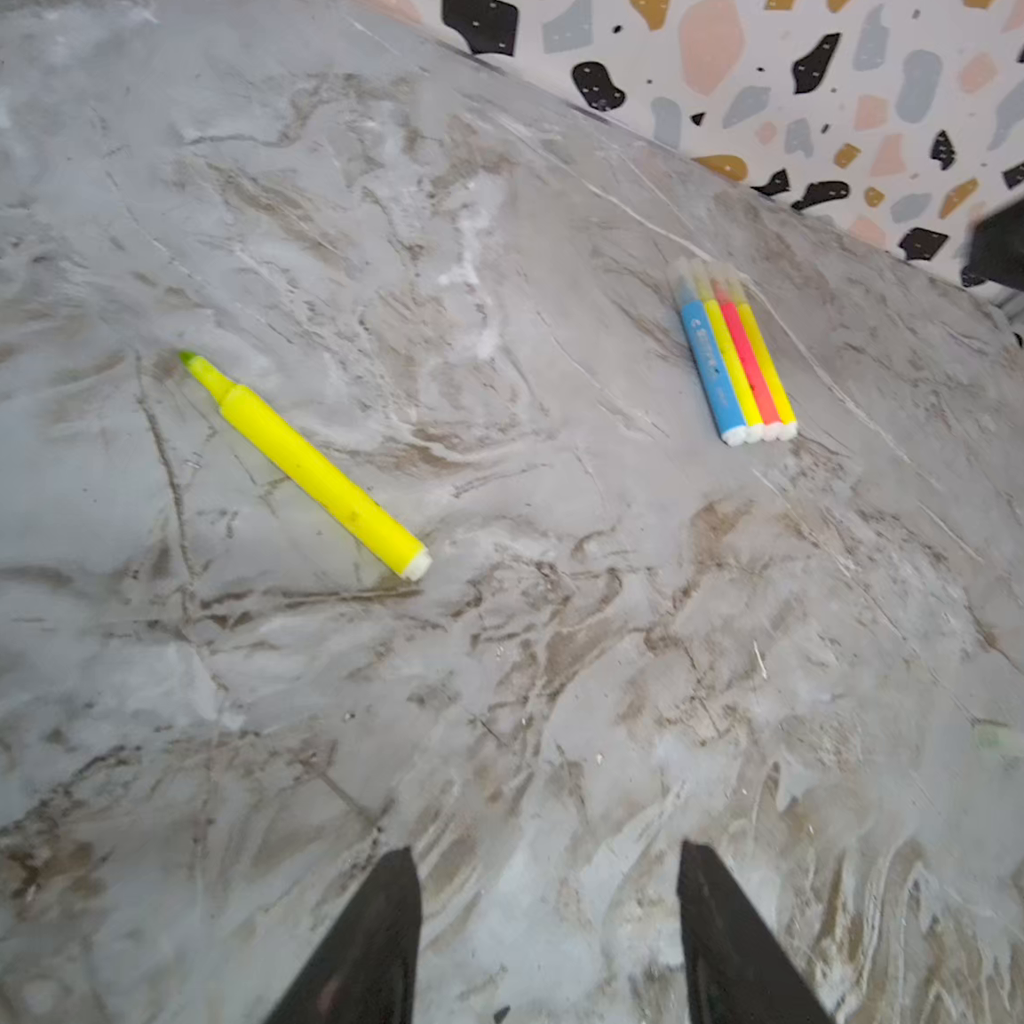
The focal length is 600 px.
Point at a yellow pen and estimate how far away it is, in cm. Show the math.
Pixel: (248, 413)
Edges: (181, 353), (424, 572)
Apparent size = √((424 − 181)² + (572 − 353)²) = 327 px
Actual size ≈ 12.3 cm
Distance = focal length × actual size / apparent size = 600 × 12.3 / 327 = 22.6 cm
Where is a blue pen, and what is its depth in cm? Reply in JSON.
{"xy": [721, 398], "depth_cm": 36.9}
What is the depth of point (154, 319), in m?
0.243
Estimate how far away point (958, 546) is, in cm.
44.1
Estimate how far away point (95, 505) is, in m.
0.208
